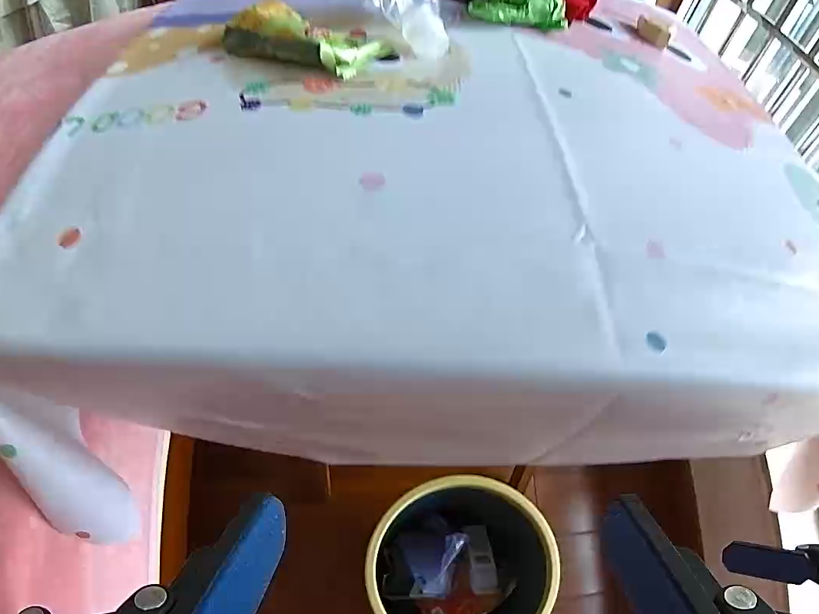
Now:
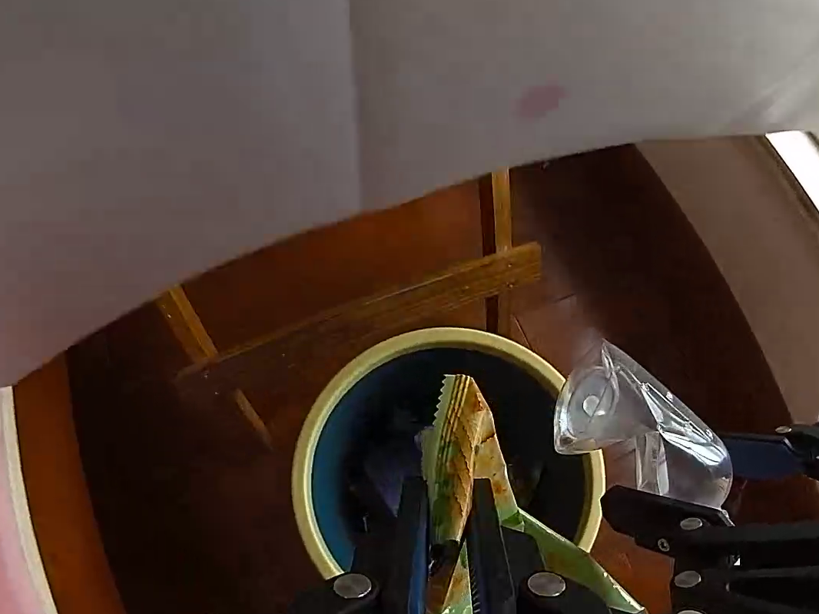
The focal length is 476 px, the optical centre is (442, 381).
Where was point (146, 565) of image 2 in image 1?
[187, 544]
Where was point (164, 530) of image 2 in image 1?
[213, 525]
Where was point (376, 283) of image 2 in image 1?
hidden
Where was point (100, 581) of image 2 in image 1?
[176, 546]
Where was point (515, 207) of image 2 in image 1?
hidden
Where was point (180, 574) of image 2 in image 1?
hidden
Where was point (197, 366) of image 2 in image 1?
hidden
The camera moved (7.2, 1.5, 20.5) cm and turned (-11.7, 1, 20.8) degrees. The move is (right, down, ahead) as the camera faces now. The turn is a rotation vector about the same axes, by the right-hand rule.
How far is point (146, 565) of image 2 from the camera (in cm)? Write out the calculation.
Same point in image 1: (187, 544)
Lens distortion: too large to triangulate
Depth ≈ 54.3 cm
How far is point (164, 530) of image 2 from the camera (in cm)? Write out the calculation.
Same point in image 1: (213, 525)
Lens distortion: too large to triangulate
Depth ≈ 56.1 cm
